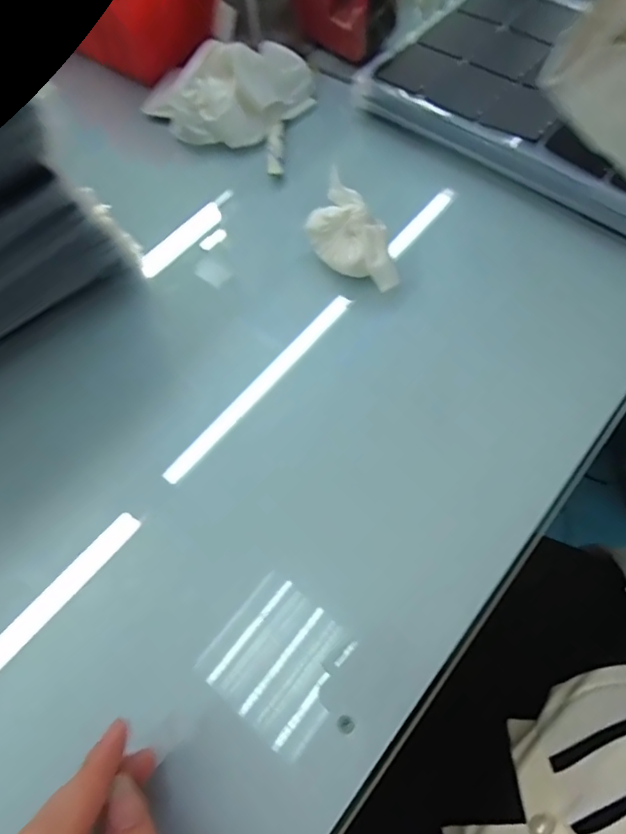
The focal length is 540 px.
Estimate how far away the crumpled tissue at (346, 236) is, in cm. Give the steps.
Edge pixels: (328, 191), (398, 281)
True size ≈ 7.9 cm
Size in pixels = √((398 - 328)² + (281 - 191)²) = 114 px
Distance from the camera = focal length · true size / size in pixels = 540 · 7.9 / 114 = 37.4 cm
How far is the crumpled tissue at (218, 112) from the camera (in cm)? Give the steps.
Edge pixels: (142, 106), (283, 172)
True size ≈ 13.3 cm
Size in pixels = √((283 - 142)² + (172 - 106)²) = 156 px
Distance from the camera = focal length · true size / size in pixels = 540 · 13.3 / 156 = 46.0 cm
